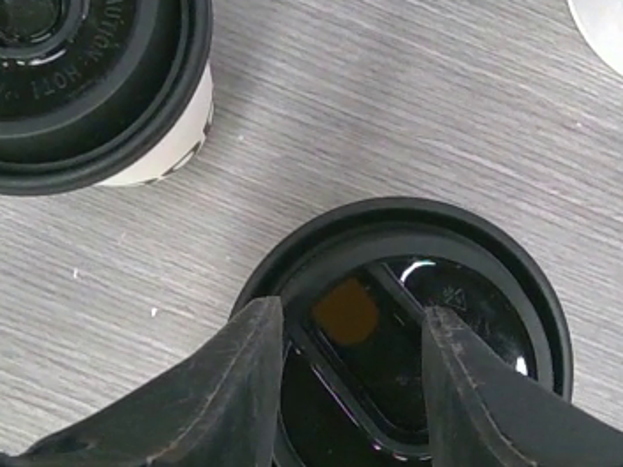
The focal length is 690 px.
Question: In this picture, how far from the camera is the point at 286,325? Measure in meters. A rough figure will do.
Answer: 0.16 m.

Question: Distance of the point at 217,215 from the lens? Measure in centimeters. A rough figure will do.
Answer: 28 cm.

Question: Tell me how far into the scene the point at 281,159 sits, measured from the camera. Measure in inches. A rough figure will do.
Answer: 11 in.

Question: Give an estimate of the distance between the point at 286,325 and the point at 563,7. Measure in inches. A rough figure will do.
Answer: 8 in.

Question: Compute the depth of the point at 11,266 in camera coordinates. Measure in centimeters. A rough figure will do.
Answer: 28 cm.

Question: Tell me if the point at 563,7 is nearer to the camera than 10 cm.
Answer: Nope.

